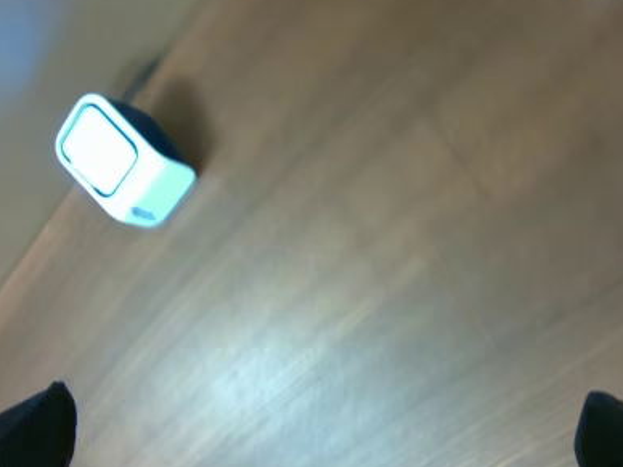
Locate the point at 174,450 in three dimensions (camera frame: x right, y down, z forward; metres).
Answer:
(-0.145, 0.230, 0.560)

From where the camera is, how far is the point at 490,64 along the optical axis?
40.4 centimetres

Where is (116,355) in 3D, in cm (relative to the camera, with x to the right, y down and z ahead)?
(-22.9, 14.3, 62.0)

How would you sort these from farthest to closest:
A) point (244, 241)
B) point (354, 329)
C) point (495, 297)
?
1. point (244, 241)
2. point (354, 329)
3. point (495, 297)

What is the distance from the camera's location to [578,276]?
14.18 inches

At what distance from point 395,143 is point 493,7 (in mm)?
132

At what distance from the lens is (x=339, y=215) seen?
469mm

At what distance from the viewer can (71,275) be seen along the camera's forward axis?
0.676m

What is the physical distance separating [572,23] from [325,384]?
0.353 meters

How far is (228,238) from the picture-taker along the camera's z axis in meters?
0.537

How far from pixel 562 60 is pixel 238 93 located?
311mm

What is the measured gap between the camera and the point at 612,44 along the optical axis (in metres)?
0.357

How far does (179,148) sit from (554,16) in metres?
0.394

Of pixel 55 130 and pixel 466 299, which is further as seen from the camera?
pixel 55 130

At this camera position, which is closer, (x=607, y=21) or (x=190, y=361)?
(x=607, y=21)

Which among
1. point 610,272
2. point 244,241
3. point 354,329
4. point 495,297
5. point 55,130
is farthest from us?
point 55,130

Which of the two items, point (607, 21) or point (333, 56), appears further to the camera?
point (333, 56)

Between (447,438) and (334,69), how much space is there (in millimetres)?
333

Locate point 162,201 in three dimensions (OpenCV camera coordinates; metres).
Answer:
(-0.159, -0.035, 0.562)

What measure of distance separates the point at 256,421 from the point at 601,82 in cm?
41.3

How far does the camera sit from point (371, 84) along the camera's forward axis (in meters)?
0.460

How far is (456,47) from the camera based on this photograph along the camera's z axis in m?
0.419

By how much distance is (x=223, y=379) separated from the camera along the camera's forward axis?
1.734 feet
